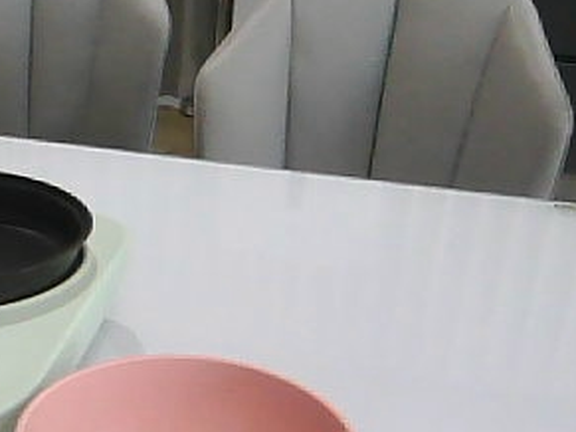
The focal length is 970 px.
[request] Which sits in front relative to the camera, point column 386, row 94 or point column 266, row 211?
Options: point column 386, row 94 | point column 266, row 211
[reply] point column 266, row 211
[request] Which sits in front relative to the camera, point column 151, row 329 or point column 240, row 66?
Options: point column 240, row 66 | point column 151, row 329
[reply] point column 151, row 329
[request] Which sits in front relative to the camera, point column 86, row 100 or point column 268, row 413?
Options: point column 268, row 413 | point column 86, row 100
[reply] point column 268, row 413
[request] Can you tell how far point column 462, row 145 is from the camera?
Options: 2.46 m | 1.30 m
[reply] 1.30 m
